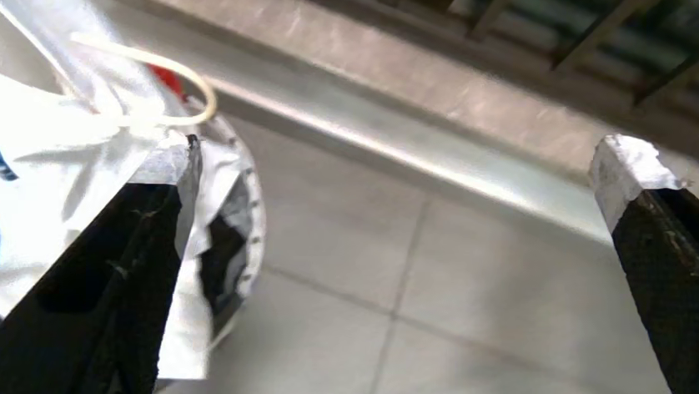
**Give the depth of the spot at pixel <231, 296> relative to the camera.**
approximately 57.1 centimetres

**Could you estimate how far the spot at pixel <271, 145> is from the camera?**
approximately 96.6 centimetres

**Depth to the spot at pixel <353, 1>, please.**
approximately 68.9 centimetres

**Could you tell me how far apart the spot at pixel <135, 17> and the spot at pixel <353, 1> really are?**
approximately 33.7 centimetres

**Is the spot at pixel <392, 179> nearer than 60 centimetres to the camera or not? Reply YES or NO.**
NO

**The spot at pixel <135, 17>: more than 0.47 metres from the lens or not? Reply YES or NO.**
YES

